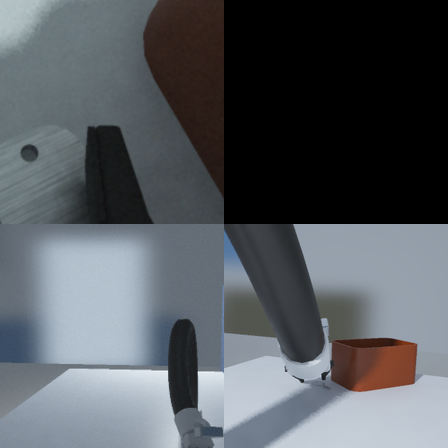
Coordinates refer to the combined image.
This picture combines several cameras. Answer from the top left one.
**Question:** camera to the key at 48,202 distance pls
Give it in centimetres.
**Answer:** I'd say 9.7 cm.

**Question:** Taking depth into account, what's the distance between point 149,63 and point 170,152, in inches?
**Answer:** About 0.9 in apart.

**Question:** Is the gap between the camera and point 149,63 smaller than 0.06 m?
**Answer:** nope

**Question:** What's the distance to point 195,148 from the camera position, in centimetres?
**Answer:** 11.5 cm, roughly.

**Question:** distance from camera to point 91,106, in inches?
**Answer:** It's roughly 4.4 in from the lens.

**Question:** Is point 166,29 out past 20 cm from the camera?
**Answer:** nope

